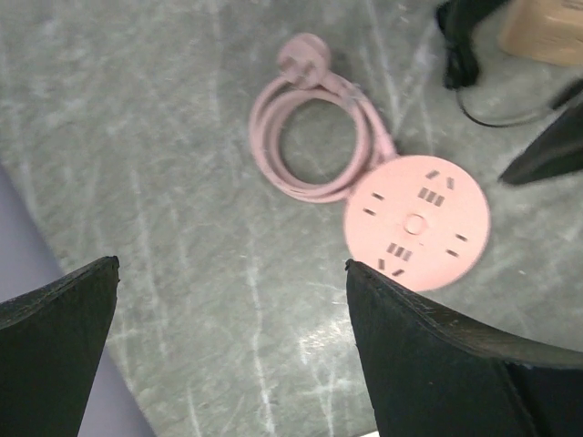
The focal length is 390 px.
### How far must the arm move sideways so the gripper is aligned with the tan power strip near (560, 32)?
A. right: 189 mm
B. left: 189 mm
A

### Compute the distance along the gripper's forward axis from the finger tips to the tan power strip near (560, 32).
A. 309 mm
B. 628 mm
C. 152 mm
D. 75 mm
C

